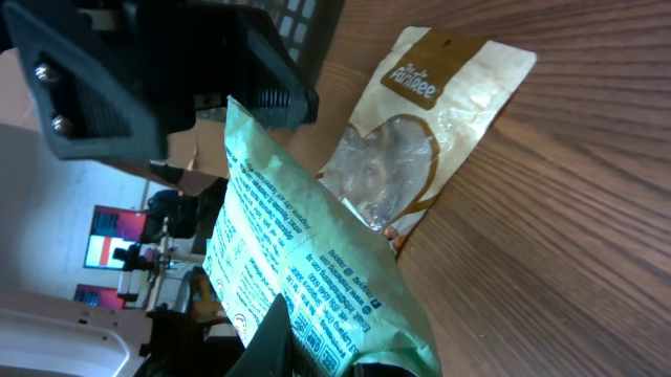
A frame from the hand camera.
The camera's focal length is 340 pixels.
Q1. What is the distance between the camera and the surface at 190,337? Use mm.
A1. 394

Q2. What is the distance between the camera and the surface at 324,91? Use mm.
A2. 504

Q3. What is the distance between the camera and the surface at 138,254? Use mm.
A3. 2038

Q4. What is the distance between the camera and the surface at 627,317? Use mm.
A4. 148

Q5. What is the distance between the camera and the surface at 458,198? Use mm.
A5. 244

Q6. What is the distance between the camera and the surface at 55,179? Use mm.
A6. 2794

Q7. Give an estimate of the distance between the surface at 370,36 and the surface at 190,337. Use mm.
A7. 419

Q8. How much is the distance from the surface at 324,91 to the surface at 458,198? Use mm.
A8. 317

